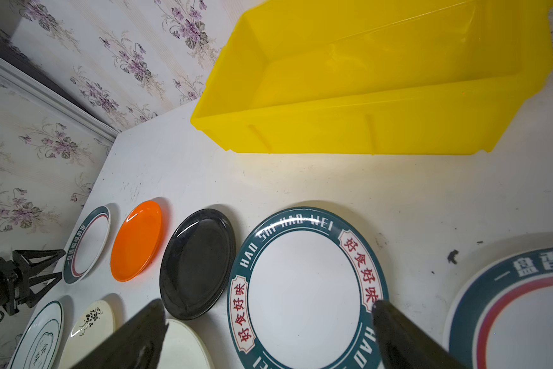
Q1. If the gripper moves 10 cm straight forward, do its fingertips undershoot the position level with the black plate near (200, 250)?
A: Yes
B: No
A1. A

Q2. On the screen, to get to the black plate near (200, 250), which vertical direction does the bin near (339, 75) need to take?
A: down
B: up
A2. A

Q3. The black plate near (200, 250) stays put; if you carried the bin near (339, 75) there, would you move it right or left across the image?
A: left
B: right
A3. A

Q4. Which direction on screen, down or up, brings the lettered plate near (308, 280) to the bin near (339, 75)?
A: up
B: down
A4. A

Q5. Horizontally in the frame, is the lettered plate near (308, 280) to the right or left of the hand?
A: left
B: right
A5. B

